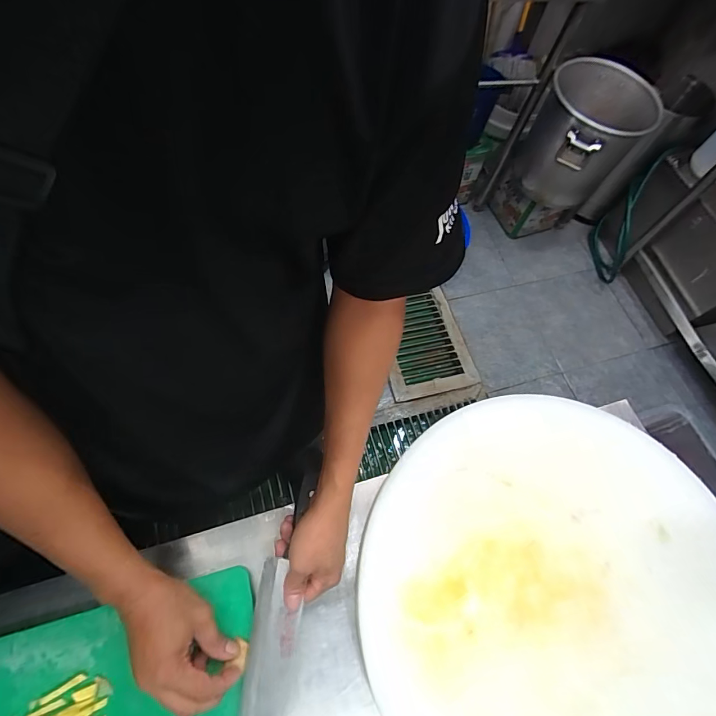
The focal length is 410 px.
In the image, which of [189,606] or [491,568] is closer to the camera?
[189,606]

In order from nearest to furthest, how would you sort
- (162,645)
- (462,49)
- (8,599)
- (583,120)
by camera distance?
(462,49), (162,645), (8,599), (583,120)

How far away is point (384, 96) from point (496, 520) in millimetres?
418

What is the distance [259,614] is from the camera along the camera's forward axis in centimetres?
41.2

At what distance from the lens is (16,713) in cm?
36.4

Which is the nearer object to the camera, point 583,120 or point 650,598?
point 650,598

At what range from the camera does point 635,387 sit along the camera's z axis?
138.6 cm

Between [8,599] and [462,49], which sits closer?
[462,49]

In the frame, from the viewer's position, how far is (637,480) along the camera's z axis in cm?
47.0

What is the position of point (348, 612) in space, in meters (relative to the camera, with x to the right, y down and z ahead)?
(-0.011, 0.275, 0.439)

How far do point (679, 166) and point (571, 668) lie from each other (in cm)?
150.0

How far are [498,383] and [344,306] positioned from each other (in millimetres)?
1113

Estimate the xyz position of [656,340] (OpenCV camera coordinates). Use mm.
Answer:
(1079, -62, 1470)

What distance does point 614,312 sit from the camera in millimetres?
1505

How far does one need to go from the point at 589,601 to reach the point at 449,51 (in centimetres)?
49.6

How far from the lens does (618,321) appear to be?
148.7 centimetres

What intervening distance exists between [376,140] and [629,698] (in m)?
0.531

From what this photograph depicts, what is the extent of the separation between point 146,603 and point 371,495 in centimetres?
25.1

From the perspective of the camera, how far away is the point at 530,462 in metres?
0.478

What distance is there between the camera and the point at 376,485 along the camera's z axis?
505 millimetres

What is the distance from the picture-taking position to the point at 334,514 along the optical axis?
398mm

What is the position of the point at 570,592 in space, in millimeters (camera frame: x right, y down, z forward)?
(220, 243, 421)

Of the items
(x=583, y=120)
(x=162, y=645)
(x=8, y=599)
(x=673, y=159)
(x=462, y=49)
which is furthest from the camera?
(x=673, y=159)
